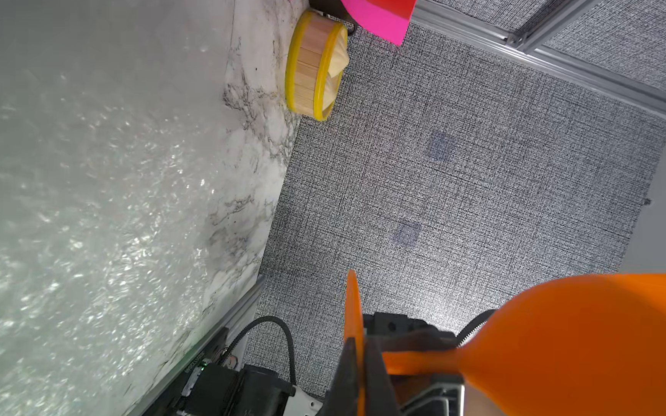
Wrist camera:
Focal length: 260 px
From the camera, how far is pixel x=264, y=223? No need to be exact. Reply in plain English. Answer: The depth of pixel x=264, y=223 is 22 inches.
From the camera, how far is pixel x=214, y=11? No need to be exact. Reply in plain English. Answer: The depth of pixel x=214, y=11 is 9 inches.
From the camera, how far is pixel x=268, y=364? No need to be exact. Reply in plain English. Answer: The depth of pixel x=268, y=364 is 28 inches.
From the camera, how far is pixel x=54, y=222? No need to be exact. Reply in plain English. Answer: The depth of pixel x=54, y=222 is 6 inches.
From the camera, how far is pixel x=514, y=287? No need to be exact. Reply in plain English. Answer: The depth of pixel x=514, y=287 is 26 inches.
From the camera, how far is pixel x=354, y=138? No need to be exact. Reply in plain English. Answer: The depth of pixel x=354, y=138 is 26 inches.
